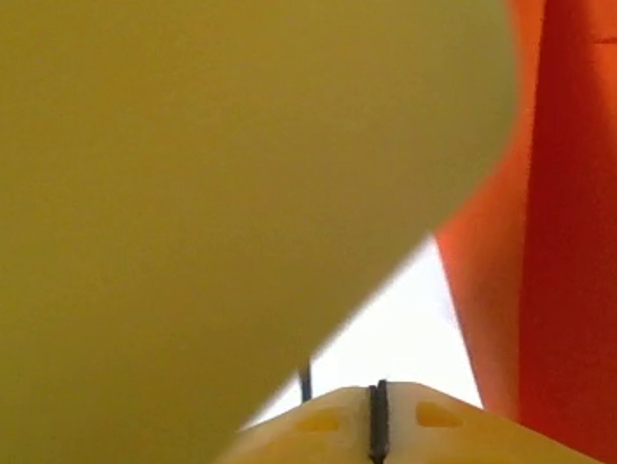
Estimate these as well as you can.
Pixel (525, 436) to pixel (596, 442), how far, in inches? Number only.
1.0
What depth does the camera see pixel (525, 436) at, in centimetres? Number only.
7.4
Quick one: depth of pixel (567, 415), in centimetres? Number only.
9.5
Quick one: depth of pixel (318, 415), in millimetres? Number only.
83
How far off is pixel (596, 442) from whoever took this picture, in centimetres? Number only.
9.3
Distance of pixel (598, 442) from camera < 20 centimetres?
Yep.
